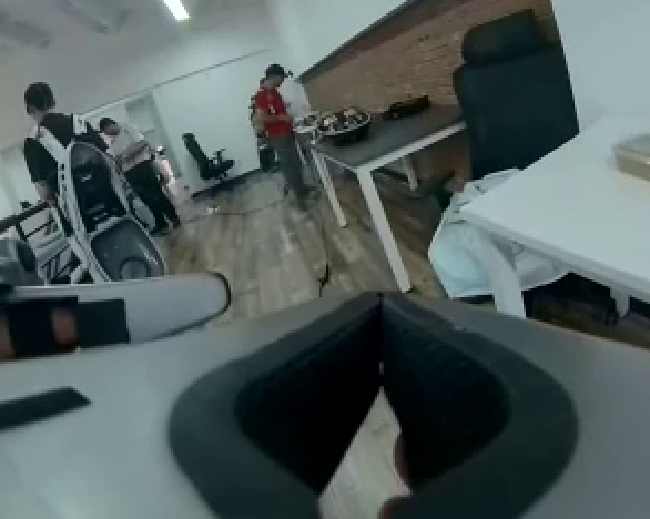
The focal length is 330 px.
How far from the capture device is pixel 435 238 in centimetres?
114.0

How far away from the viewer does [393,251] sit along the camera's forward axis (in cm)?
162.6

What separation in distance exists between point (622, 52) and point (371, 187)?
3.594ft

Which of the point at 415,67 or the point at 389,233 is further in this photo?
the point at 415,67

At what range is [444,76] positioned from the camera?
162.9 centimetres

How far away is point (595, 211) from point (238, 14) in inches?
212.85

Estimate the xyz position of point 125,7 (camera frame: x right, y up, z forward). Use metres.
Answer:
(-3.139, 3.323, 3.709)

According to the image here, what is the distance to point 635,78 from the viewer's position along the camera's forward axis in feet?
1.836

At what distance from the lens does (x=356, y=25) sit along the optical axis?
201.5 centimetres

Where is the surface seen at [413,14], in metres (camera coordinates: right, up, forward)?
(0.498, 1.407, 1.549)

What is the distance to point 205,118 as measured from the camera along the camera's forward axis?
188.69 inches

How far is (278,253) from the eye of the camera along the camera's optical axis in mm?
2720

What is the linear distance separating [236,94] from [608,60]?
5019mm

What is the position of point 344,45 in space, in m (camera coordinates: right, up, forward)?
(0.127, 1.817, 2.489)

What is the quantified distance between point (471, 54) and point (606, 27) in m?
0.579

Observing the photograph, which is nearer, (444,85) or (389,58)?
(444,85)

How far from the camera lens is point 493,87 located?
41.18 inches

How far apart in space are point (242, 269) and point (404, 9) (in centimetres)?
221.7

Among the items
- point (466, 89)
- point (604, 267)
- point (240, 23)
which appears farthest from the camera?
point (240, 23)

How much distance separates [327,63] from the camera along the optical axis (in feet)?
11.132

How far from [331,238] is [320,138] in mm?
813

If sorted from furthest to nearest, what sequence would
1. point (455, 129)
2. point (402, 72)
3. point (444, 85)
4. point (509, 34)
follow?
point (402, 72)
point (444, 85)
point (455, 129)
point (509, 34)

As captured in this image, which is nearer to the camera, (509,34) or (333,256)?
(509,34)
